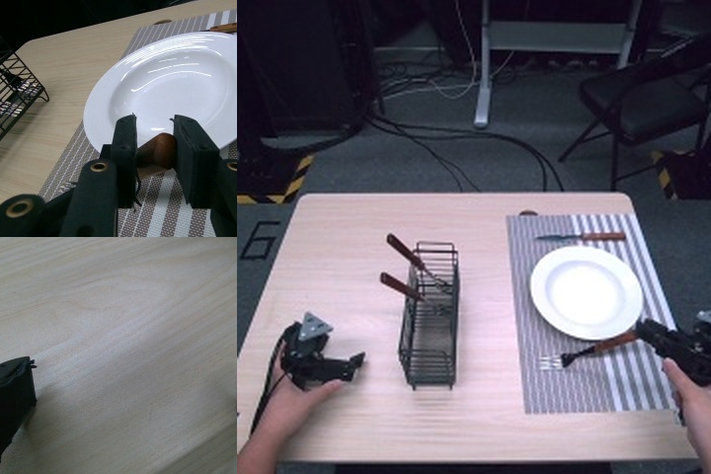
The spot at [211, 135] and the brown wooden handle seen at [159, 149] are 111 millimeters apart.
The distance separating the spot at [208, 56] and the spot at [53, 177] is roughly 250 millimeters.
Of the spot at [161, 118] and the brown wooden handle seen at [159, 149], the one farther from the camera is the spot at [161, 118].
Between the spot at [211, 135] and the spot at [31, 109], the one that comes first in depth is the spot at [211, 135].
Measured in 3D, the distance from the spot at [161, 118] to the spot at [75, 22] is 1688 millimeters.
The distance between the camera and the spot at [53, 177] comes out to 278 millimeters.
